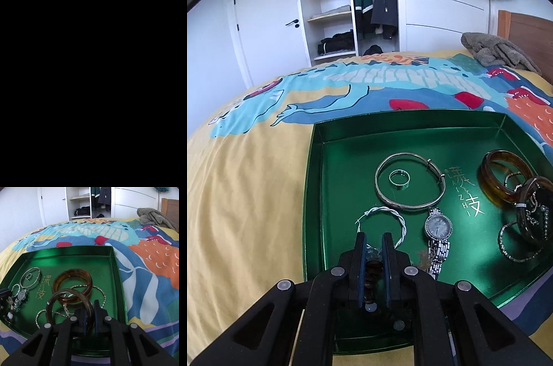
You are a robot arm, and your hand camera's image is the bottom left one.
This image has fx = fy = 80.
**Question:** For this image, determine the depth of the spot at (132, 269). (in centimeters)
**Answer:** It's roughly 15.8 cm from the lens.

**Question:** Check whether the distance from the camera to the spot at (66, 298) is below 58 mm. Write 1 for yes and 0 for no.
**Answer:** 0

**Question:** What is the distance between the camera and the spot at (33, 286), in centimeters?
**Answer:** Around 16.3 cm.

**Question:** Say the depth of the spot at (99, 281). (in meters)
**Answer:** Roughly 0.165 m.

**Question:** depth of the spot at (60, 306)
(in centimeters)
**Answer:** Maybe 13.2 cm.

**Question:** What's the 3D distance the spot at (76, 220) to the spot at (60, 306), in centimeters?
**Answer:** They're about 79.1 cm apart.

